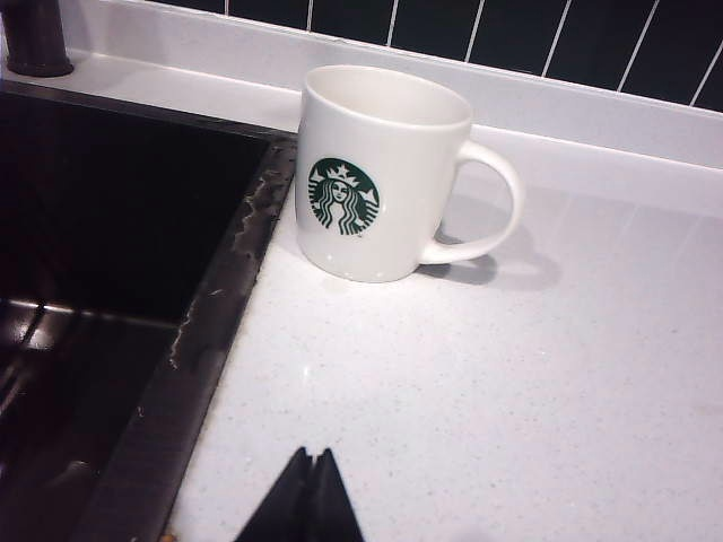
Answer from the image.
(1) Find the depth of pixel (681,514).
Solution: Approx. 19.4 centimetres
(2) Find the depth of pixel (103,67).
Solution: Approx. 47.1 centimetres
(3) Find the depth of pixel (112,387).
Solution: Approx. 42.9 centimetres
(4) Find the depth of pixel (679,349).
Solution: Approx. 27.7 centimetres
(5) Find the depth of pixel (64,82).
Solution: Approx. 42.9 centimetres
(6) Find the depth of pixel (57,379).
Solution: Approx. 42.5 centimetres
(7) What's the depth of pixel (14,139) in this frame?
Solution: Approx. 40.3 centimetres
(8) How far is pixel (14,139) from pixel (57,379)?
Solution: Approx. 19.5 centimetres
